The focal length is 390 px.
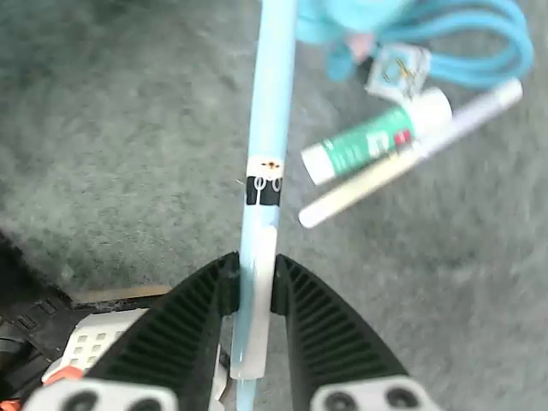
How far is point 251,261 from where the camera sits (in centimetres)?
12.4

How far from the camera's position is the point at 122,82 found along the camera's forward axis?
0.695 ft

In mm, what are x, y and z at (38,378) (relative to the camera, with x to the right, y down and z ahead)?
(-163, 116, 259)

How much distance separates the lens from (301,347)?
3.65 inches

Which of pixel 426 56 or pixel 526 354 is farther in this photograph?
pixel 526 354

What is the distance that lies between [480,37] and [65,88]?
0.762ft

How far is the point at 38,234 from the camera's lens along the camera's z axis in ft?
0.759

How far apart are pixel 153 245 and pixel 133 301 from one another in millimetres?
43

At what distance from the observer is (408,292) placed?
0.844 ft

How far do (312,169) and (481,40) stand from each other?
12.0 centimetres

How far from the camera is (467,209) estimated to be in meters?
0.246

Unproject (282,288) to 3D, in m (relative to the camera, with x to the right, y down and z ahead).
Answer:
(0.000, 0.026, 0.120)

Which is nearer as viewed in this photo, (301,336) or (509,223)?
(301,336)

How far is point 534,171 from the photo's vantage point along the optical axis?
0.243 metres

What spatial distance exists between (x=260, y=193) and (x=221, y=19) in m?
0.130

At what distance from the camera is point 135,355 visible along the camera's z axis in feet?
0.272

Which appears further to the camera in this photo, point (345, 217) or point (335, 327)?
point (345, 217)

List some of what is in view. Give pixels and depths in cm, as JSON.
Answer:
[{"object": "green glue stick", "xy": [377, 138], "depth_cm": 21.3}, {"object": "small tag", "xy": [396, 72], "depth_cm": 21.8}, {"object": "white pen", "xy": [411, 154], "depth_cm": 23.2}, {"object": "blue pen", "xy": [270, 128], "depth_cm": 12.1}]
